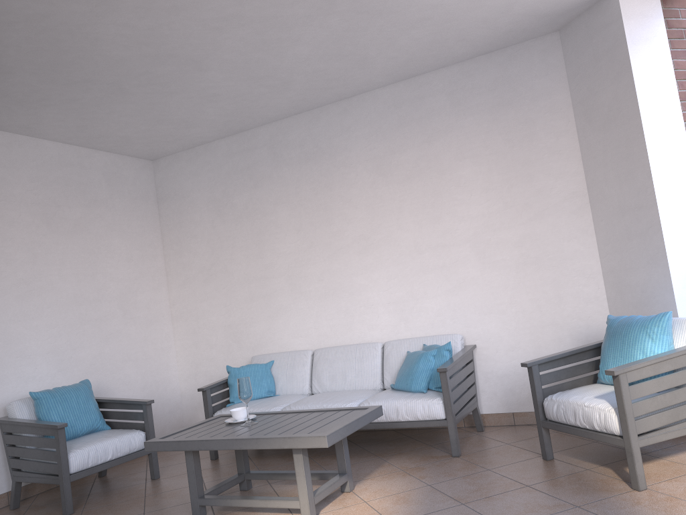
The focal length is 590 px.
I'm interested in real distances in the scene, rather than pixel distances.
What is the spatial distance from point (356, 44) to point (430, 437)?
2974mm

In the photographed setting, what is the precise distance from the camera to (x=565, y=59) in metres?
4.41

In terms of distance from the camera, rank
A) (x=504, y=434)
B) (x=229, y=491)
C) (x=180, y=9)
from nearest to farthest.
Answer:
(x=180, y=9), (x=229, y=491), (x=504, y=434)

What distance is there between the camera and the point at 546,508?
2.87m

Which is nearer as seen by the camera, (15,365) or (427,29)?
(427,29)

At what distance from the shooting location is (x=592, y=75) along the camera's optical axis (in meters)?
4.18

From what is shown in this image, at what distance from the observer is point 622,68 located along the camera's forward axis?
393 centimetres

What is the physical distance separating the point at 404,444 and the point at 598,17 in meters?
3.34

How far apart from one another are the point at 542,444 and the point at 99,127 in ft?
13.9

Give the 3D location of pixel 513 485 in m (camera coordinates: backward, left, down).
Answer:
(-3.25, -0.93, 1.25)

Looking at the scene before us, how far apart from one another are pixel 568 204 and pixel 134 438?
3.67 meters

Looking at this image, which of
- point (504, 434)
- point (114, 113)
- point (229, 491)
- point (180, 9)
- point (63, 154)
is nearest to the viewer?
point (180, 9)

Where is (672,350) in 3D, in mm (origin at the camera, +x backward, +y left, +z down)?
(-3126, -1736, 488)

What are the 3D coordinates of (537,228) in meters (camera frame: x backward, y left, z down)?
(-4.51, -1.48, -0.22)

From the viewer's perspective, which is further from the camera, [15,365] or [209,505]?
[15,365]

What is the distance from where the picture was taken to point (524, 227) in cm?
456

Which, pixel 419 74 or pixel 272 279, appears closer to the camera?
pixel 419 74

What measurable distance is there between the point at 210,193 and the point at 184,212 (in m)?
0.37

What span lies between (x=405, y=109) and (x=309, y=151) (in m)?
0.98

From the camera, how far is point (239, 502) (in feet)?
11.0

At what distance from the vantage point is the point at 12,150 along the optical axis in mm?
4889

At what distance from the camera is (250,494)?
12.5 feet

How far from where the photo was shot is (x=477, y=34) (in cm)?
431
